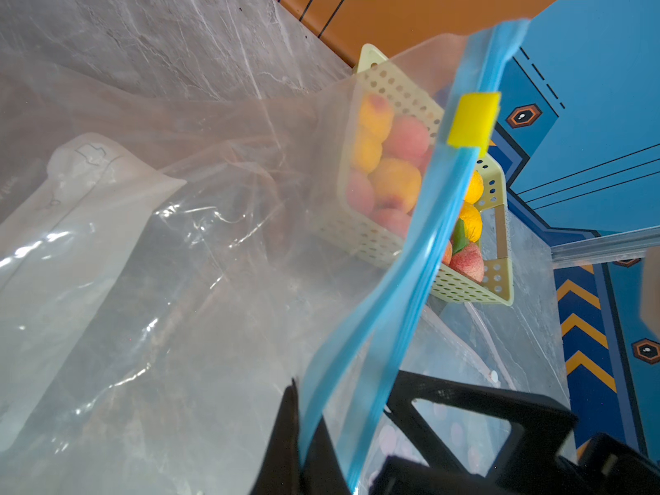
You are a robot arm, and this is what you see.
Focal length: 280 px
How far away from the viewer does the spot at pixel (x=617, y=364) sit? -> approx. 66.1 cm
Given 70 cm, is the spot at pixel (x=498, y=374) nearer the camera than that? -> yes
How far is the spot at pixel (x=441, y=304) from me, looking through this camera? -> approx. 43.3 cm
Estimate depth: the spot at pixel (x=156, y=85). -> approx. 24.4 cm
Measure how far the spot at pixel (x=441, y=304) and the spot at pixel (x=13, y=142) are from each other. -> approx. 49.0 cm
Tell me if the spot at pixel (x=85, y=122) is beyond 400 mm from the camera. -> no
